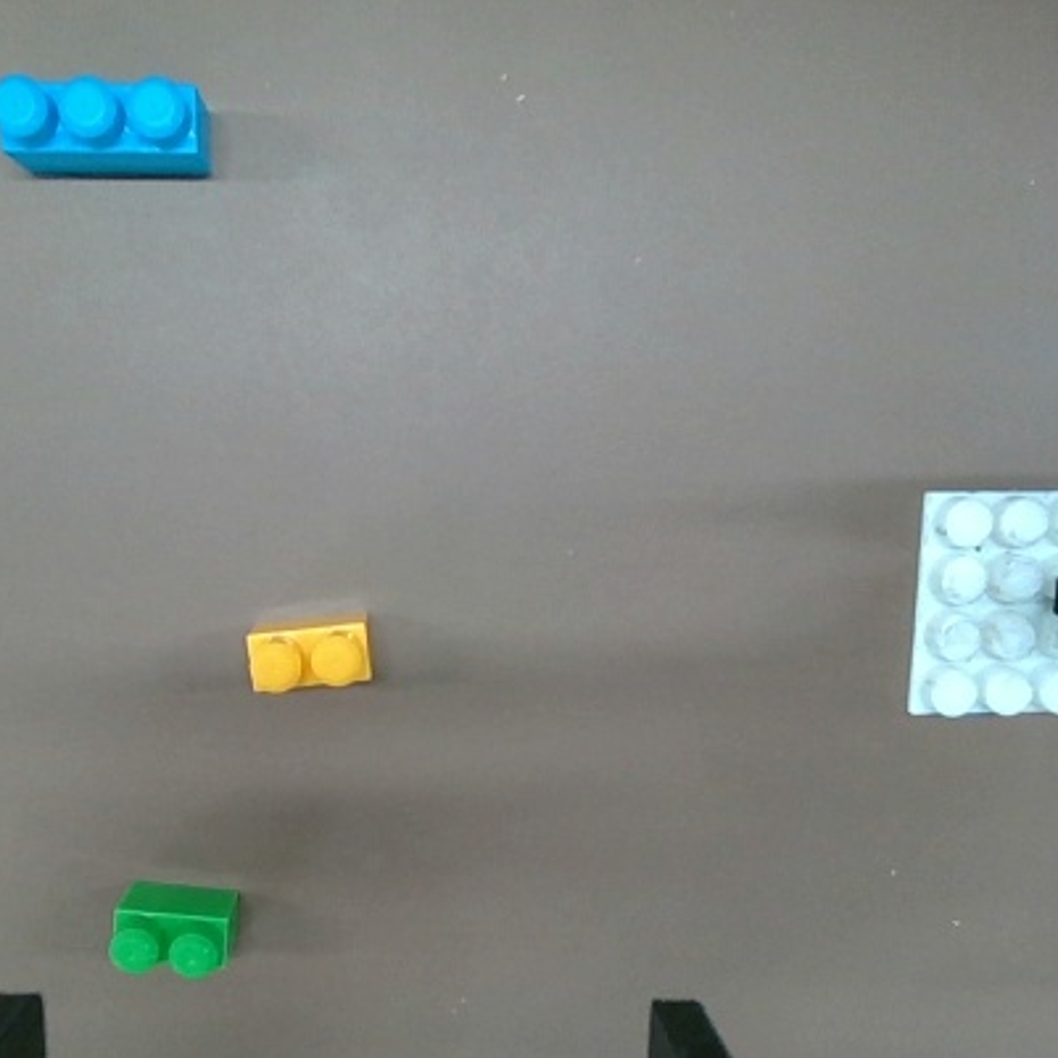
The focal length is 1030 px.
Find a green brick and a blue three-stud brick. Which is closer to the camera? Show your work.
Green brick: at (172, 924), depth ≈ 55.9 cm
Blue three-stud brick: at (83, 127), depth ≈ 47.4 cm
Comparison: 47.4 < 55.9
Closer: blue three-stud brick
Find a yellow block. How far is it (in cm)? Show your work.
Position in the image: (299, 655)
Edges: (248, 663), (369, 648)
Size in the image = √((369 - 248)² + (663 - 648)²) = 122 px
Actual size ≈ 6.3 cm
Depth = focal length × actual size / size in the image = 1030 × 6.3 / 122 = 53.2 cm
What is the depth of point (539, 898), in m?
0.603
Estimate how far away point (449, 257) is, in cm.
53.7
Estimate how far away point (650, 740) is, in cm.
58.8
